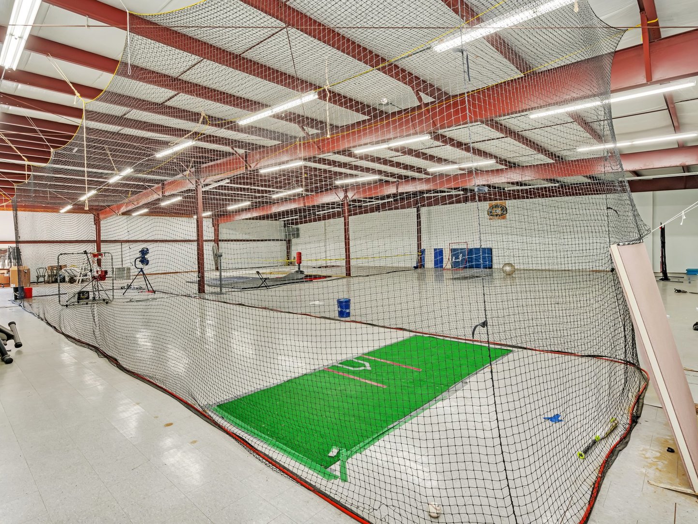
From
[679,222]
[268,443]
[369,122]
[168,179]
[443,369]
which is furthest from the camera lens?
[679,222]

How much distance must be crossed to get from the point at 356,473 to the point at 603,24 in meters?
5.02

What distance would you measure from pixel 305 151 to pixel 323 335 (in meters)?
4.39

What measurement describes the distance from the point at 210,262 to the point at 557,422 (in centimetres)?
1508

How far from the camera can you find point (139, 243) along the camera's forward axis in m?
14.8

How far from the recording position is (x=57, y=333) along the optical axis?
5694 mm

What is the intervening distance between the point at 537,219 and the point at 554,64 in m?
9.72

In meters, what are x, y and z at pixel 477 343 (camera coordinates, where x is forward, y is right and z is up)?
(4.43, 1.64, -1.04)

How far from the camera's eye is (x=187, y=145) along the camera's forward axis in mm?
6368

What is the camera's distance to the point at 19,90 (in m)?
5.55

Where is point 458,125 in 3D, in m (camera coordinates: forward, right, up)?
(5.52, 1.75, 2.17)

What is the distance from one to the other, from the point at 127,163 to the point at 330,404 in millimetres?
7761

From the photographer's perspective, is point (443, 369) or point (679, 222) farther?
point (679, 222)

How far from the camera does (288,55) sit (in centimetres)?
473

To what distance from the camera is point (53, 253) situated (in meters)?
15.8

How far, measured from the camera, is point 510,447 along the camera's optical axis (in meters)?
2.19

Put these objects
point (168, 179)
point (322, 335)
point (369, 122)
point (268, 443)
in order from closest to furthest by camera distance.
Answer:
point (268, 443) → point (322, 335) → point (369, 122) → point (168, 179)

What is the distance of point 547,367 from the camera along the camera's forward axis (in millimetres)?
3496

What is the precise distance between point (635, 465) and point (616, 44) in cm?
463

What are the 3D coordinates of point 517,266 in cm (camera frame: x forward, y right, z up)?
(1488, 727, -21)

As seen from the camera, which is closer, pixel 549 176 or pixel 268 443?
pixel 268 443

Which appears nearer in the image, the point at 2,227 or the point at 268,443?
the point at 268,443

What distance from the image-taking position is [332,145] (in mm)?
7557
